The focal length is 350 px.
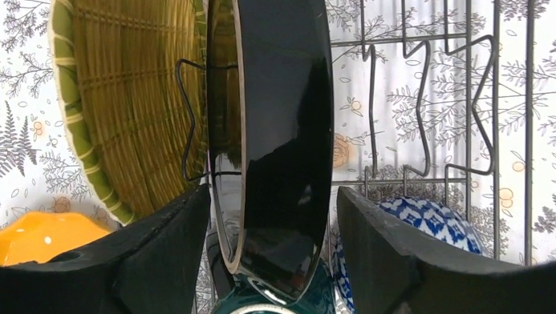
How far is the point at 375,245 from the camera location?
0.294ft

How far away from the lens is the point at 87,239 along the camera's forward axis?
1.086 ft

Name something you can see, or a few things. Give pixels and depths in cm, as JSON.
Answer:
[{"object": "glossy dark plate", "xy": [278, 114], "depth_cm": 10.7}]

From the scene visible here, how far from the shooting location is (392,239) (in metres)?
0.086

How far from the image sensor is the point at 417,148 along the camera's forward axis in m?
0.286

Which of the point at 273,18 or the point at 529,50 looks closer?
the point at 273,18

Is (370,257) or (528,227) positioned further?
(528,227)

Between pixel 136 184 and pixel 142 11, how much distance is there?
9.5 centimetres

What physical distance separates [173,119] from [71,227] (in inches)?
7.37

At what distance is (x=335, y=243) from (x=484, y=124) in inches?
6.05

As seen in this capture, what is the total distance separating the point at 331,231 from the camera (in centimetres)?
29.3

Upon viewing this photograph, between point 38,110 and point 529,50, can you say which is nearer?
point 529,50

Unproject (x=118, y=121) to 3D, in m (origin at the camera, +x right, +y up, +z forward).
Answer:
(-0.076, 0.017, 0.162)

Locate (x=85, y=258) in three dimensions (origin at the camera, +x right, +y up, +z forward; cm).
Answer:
(-4.0, -2.1, 7.1)

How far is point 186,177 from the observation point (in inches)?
9.29

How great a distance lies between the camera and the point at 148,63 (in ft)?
0.657

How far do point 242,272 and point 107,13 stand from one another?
128 mm

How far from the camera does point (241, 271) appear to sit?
140 millimetres
